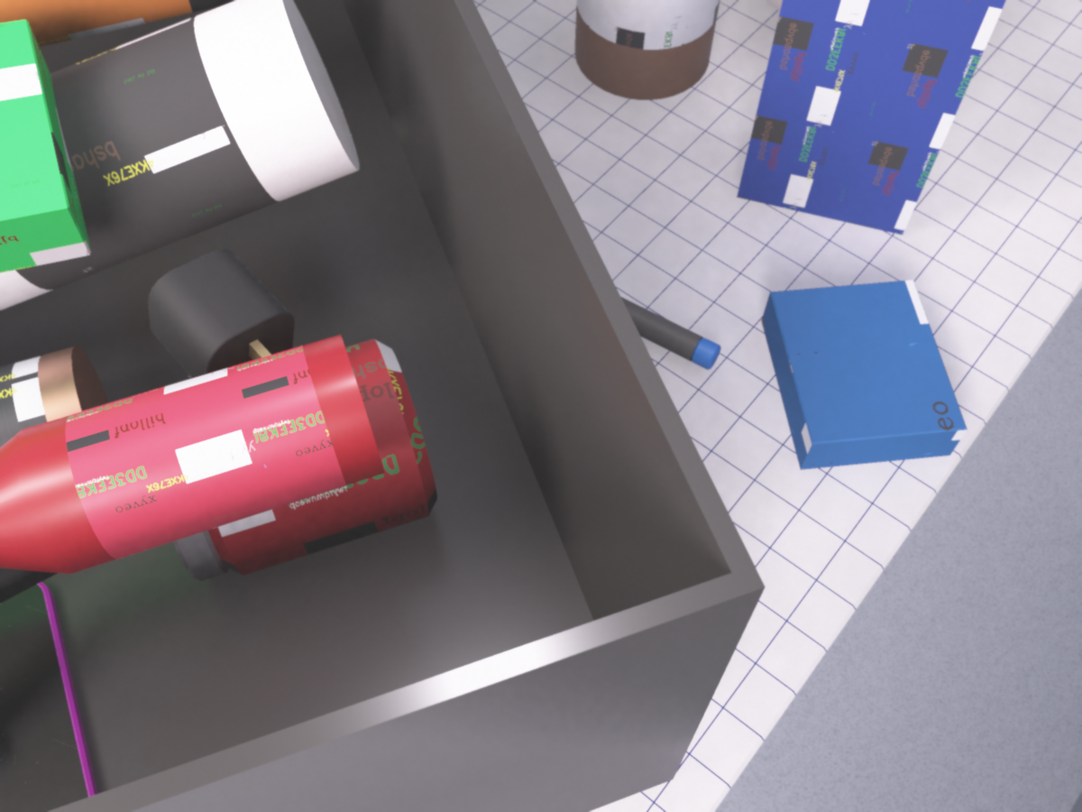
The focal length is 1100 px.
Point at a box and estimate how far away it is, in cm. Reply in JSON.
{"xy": [860, 374], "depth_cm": 55.0}
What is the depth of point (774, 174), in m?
0.623
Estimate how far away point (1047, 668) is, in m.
1.239
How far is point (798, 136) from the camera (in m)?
0.595
